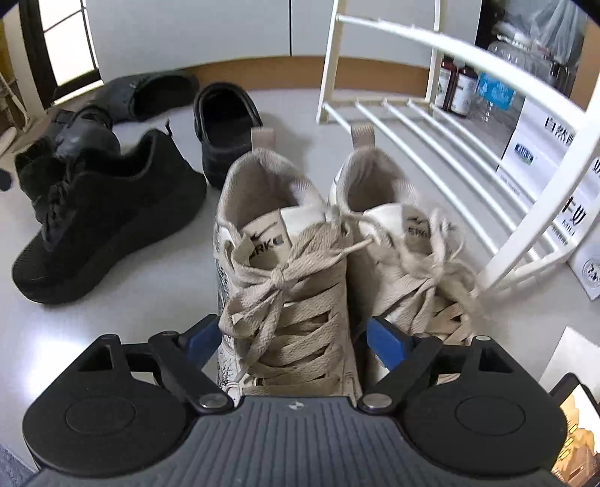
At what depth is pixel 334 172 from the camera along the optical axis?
0.378 m

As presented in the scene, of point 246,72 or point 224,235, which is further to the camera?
point 246,72

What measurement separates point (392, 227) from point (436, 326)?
69 millimetres

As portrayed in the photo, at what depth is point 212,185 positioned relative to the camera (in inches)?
14.14

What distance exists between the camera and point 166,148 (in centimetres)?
26.4

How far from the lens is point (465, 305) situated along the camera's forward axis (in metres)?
0.152

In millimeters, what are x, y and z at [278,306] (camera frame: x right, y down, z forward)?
(-10, 26, 137)

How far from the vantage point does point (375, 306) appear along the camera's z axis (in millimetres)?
158

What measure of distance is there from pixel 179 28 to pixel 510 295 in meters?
0.775

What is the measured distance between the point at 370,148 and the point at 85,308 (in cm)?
33.5

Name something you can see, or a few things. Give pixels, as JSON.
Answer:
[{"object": "white shoe rack", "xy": [431, 150]}]

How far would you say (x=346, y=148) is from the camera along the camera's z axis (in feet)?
1.382

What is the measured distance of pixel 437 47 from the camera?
18.2 centimetres

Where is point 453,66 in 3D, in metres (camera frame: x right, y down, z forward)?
(0.367, -0.444, 0.472)

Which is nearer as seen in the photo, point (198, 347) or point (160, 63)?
point (198, 347)

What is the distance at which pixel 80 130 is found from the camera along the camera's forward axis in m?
0.292

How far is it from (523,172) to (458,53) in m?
0.286

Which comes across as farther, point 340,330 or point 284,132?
point 284,132
